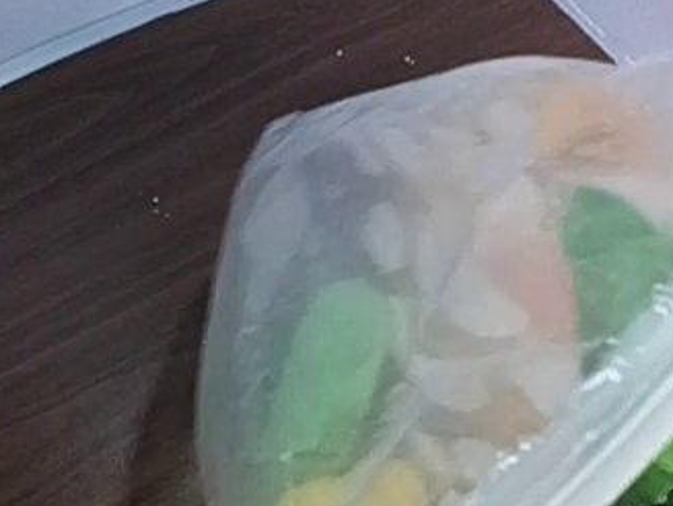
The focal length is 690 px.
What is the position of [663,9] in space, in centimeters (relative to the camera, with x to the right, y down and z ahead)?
(33.1, -24.8, 62.2)

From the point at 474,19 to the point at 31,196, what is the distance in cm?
41.0

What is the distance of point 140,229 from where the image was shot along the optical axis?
0.419m

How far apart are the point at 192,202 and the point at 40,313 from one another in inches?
4.74

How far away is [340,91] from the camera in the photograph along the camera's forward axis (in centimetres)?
51.3

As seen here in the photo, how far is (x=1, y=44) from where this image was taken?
444 mm

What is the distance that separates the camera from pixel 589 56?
0.626 m

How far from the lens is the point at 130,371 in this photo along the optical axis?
1.231ft

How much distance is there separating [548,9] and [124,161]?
0.445 metres

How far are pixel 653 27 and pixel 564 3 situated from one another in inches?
3.85

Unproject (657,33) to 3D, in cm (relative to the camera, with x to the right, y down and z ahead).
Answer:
(33.0, -22.7, 64.0)

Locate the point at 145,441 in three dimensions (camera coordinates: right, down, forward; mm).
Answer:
(-104, 103, 360)

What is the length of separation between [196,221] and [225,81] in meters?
0.121

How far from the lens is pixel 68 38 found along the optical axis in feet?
1.564

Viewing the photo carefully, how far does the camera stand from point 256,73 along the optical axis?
1.645ft

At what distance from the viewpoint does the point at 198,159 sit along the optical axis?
0.454 meters

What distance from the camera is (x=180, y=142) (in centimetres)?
45.6
